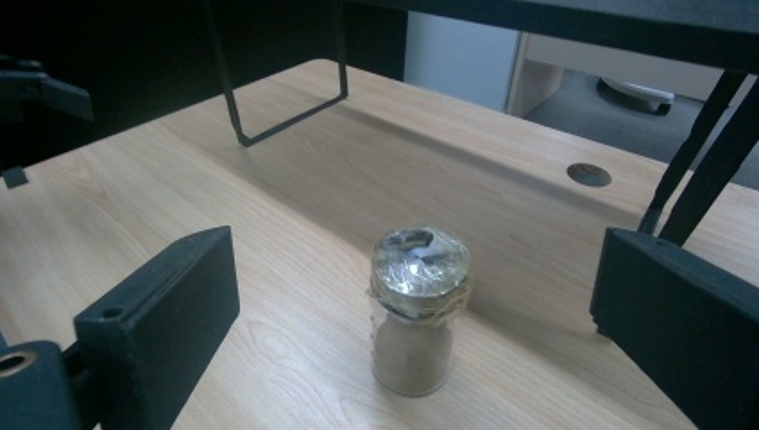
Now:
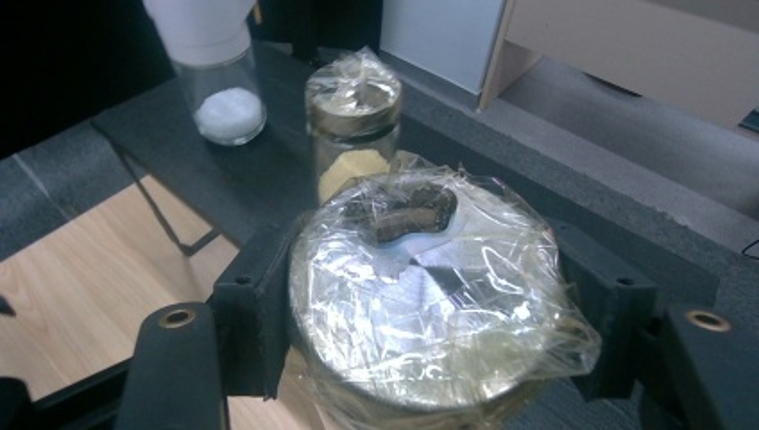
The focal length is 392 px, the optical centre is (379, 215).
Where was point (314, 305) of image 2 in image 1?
moved
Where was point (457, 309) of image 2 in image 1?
moved
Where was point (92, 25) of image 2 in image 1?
[162, 7]
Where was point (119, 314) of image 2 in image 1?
[176, 185]
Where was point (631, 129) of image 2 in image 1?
[659, 142]
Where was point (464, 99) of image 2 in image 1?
hidden
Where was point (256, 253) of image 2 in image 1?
on the gripper
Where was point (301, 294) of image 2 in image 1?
moved
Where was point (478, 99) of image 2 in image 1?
hidden
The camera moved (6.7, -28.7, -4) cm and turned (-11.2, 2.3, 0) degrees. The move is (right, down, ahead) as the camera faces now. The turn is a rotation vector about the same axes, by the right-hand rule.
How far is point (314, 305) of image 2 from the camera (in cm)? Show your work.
Match in image 1: it moved, so can't triangulate
Depth ~ 8.1 cm
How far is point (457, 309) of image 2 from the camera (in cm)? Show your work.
Match in image 1: it moved, so can't triangulate
Depth ~ 8.0 cm
